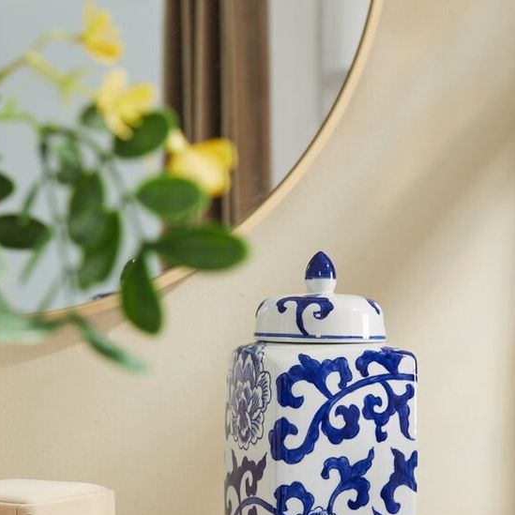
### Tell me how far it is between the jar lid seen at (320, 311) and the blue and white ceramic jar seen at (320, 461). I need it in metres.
0.116 m

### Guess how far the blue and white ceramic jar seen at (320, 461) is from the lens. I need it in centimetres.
122.2 cm

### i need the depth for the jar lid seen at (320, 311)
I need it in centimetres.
123.6 cm

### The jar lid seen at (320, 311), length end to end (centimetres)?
9.8 cm

